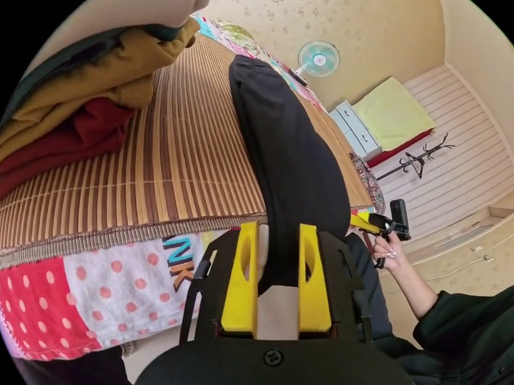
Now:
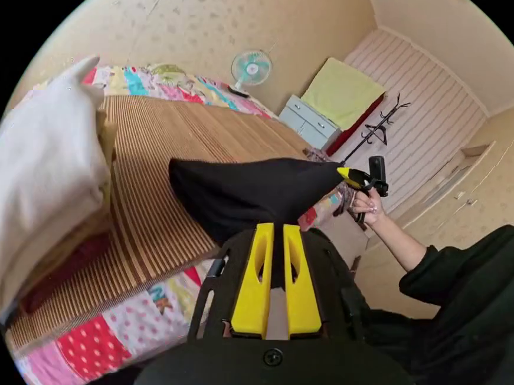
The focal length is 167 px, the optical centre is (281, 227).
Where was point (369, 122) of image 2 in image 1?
[411, 151]
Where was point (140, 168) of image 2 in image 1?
[201, 87]
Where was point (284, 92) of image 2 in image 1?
[339, 94]
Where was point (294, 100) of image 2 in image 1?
[346, 106]
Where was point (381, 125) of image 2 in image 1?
[421, 157]
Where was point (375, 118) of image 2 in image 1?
[417, 148]
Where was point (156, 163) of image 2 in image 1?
[221, 91]
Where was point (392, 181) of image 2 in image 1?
[415, 215]
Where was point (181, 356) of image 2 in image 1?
on the gripper
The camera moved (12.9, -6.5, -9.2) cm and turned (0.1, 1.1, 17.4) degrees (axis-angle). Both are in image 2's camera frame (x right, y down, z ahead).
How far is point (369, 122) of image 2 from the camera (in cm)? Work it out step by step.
Same point in image 1: (411, 151)
Lens distortion: too large to triangulate
Depth ≈ 190.4 cm
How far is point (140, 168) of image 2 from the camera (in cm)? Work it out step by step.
Same point in image 1: (201, 87)
Lens distortion: too large to triangulate
Depth ≈ 33.0 cm
